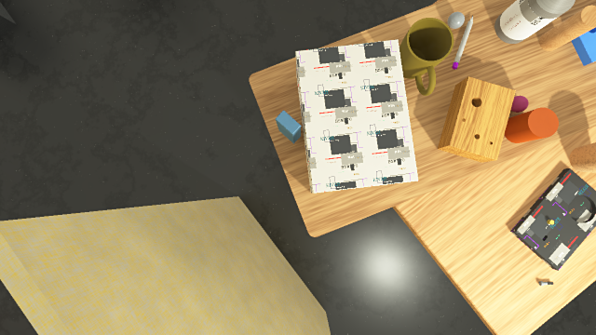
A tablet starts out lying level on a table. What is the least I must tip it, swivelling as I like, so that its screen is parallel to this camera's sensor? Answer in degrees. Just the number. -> 4
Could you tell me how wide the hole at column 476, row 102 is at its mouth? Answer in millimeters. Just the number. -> 16
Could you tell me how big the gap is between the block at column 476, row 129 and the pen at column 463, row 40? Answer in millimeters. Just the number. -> 27
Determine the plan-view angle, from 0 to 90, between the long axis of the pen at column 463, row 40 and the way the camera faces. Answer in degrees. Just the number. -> 24
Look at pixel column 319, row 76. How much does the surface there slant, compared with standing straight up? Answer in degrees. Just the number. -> 90
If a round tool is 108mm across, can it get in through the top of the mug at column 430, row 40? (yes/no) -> No.
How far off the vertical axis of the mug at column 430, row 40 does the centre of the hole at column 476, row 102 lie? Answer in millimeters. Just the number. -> 122
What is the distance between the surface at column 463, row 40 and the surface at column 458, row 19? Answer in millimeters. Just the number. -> 38
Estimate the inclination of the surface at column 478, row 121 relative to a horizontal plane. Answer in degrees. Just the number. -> 0
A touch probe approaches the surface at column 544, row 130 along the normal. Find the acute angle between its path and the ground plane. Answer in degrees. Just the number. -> 90
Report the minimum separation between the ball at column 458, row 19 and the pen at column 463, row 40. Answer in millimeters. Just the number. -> 12
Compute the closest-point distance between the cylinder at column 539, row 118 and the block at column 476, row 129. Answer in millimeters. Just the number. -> 19
